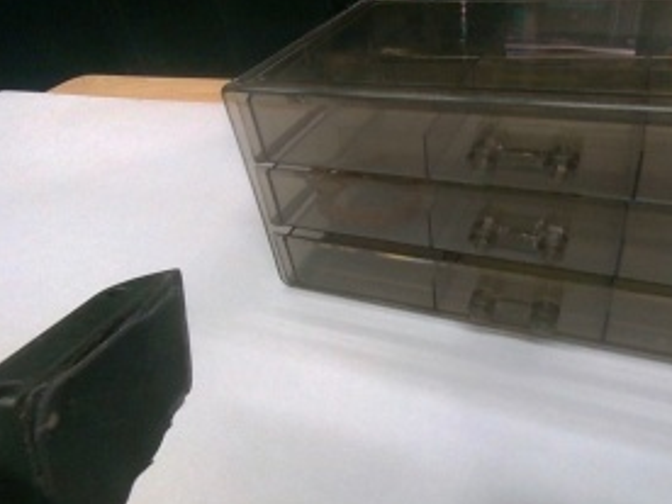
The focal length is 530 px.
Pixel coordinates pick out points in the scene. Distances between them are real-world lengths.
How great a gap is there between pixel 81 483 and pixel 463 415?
0.510 ft

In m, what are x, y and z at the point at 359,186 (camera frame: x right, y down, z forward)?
(0.010, -0.026, 0.212)

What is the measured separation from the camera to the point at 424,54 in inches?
10.30

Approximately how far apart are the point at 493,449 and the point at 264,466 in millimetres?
84

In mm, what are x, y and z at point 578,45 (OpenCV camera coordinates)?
(109, -93, 228)

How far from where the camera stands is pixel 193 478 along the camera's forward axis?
0.651 ft

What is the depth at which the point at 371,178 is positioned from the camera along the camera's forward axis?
0.207 m

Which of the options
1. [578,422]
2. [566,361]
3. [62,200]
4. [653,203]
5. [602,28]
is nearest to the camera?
[653,203]

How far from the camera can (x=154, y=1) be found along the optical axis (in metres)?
1.500

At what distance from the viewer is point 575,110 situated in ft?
0.508

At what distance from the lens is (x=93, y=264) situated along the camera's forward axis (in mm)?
320

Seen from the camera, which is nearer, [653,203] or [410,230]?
[653,203]

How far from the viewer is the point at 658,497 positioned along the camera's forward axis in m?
0.157

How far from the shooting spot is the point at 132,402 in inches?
2.93

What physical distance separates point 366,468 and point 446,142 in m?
0.119

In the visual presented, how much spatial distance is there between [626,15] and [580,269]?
0.123m

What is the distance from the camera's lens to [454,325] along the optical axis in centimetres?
23.0

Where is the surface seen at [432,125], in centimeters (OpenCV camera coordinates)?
(3.3, -4.4, 18.1)

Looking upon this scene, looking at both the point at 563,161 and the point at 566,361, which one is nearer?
the point at 563,161

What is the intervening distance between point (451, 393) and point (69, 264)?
23.9cm

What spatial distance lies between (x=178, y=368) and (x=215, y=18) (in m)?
1.531

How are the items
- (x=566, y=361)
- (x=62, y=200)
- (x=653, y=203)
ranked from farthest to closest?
(x=62, y=200) → (x=566, y=361) → (x=653, y=203)
